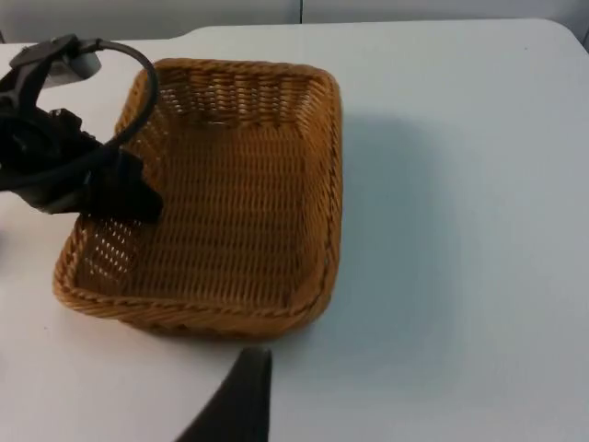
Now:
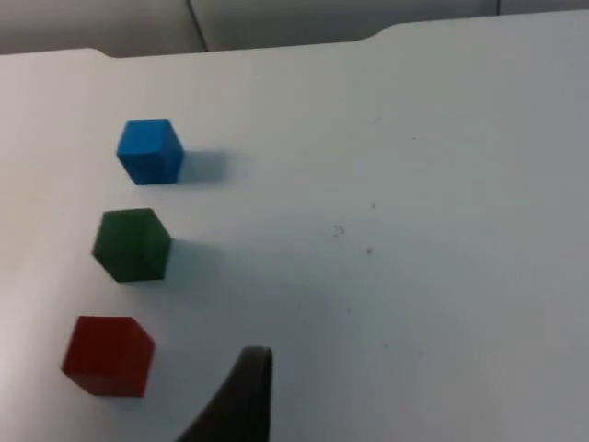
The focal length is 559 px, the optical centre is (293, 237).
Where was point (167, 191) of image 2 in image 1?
out of view
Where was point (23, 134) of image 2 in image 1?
out of view
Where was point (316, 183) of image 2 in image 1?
hidden
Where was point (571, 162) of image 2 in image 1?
[356, 145]
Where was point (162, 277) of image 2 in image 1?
out of view
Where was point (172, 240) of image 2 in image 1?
out of view
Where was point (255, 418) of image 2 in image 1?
on the gripper
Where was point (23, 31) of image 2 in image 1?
out of view
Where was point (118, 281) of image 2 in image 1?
out of view
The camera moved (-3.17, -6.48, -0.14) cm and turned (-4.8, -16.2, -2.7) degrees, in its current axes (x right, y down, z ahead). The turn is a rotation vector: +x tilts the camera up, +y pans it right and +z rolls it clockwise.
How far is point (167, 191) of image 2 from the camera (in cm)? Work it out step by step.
In image 1: out of view, so can't triangulate
Estimated depth ≈ 61.0 cm
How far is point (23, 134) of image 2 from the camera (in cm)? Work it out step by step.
In image 1: out of view, so can't triangulate
Estimated depth ≈ 71.2 cm
